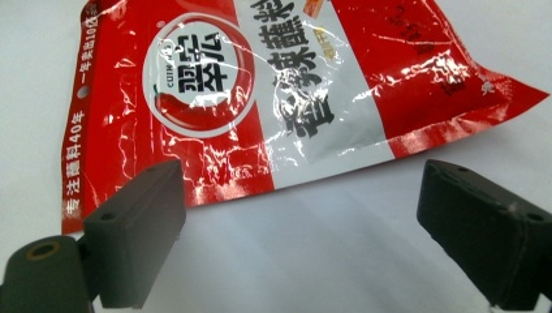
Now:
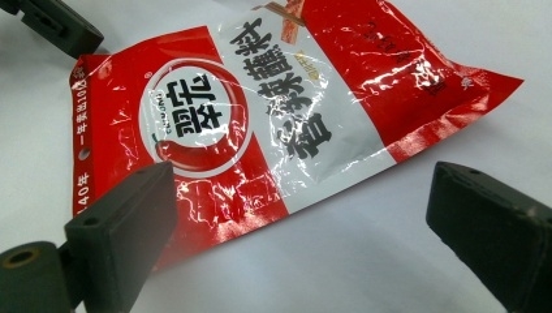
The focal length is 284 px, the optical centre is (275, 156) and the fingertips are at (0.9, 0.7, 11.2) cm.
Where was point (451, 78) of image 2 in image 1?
[471, 80]
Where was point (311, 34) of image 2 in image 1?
[335, 10]
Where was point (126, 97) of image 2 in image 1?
[135, 42]
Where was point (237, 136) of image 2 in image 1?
[238, 102]
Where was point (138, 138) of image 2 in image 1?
[139, 87]
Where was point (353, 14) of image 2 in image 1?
out of view
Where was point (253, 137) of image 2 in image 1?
[254, 106]
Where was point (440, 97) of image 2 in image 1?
[456, 98]
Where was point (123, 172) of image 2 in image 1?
[117, 118]
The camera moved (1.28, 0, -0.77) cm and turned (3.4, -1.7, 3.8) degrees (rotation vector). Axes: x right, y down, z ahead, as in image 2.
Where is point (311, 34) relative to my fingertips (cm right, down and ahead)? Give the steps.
In image 1: (335, 10)
Lens distortion: small
With the camera's turn undone = (335, 10) rotated by (-3.4, 1.7, -3.8) degrees = (333, 26)
Parallax in x = 333 - 311 = 22 px
Pixels from centre = 333 - 275 = 58 px
Depth = (focal length × move right - pixels from centre × move ahead) / parallax = (284 × 1.28 - 58 × (-0.77)) / 22 = (363.52 - (-44.66)) / 22 = 408.18 / 22 = 18.6 cm
Right of the camera = (x - centre x) × depth / focal length = (311 - 275) × 18.6 / 284 = 2.4 cm
Down from the camera = (y - centre y) × depth / focal length = (34 - 156) × 18.6 / 284 = -8.0 cm
Offset = (right, down, depth) - fingertips = (2.4, -8.0, 18.6) - (0.9, 0.7, 11.2) = (1.5, -8.7, 7.4) cm
Between the fingers? no
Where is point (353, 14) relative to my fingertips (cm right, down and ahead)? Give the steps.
In image 1: out of view, so can't triangulate
Depth ≈ 18.3 cm
Right of the camera = (x - centre x) × depth / focal length = (353 - 275) × 18.3 / 284 = 5.0 cm
Down from the camera = (y - centre y) × depth / focal length = (14 - 156) × 18.3 / 284 = -9.2 cm
Offset = (right, down, depth) - fingertips = (5.0, -9.2, 18.3) - (0.9, 0.7, 11.2) = (4.1, -9.9, 7.1) cm
Between the fingers? no
